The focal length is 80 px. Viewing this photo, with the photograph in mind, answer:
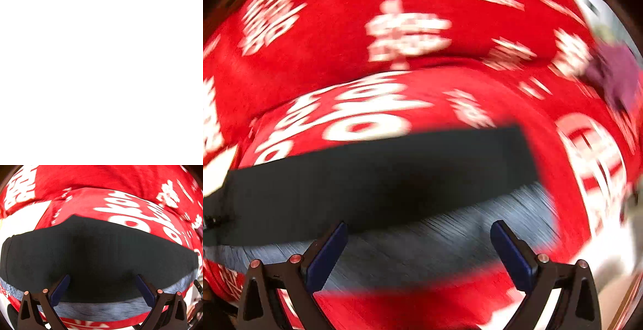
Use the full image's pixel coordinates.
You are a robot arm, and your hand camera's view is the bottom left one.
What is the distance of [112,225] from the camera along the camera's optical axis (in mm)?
156

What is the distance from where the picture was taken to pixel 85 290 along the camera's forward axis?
11.5 centimetres

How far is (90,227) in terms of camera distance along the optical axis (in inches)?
5.95

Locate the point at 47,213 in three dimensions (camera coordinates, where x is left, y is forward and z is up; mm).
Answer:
(211, 222, 145)

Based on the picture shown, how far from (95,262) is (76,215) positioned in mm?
112

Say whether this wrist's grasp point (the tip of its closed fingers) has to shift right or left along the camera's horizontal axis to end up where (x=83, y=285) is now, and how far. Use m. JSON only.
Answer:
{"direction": "left", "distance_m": 0.029}

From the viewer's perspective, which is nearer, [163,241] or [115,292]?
[115,292]

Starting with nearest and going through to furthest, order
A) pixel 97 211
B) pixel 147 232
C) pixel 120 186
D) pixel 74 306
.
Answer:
pixel 74 306 → pixel 147 232 → pixel 97 211 → pixel 120 186

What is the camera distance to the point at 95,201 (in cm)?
23.7

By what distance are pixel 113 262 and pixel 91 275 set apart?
0.044m

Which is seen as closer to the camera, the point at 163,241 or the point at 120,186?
the point at 163,241

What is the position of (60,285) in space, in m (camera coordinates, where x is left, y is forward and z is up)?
(0.050, 0.079, -0.041)

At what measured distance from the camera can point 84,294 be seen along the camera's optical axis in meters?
0.112

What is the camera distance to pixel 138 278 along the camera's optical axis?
0.325ft

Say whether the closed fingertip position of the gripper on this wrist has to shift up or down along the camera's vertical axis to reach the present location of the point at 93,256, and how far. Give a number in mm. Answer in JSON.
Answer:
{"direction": "up", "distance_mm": 26}

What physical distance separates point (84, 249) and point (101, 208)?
15.4cm

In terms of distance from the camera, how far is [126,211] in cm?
22.1

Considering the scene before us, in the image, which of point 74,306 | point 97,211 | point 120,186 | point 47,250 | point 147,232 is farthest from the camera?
point 120,186

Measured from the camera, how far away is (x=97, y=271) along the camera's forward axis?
0.127 metres

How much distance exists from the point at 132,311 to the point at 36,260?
0.221 metres

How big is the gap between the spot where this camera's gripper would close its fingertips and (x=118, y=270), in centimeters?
3.0

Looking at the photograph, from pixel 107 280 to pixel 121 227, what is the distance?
0.109 m

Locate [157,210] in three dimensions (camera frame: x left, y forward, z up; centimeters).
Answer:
(-28.2, 28.0, 20.9)

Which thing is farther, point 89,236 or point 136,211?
point 136,211

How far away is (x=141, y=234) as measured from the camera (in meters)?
0.157

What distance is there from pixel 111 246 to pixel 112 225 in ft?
0.150

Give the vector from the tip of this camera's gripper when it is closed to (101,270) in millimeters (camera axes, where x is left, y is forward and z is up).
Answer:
(1, -3, 3)
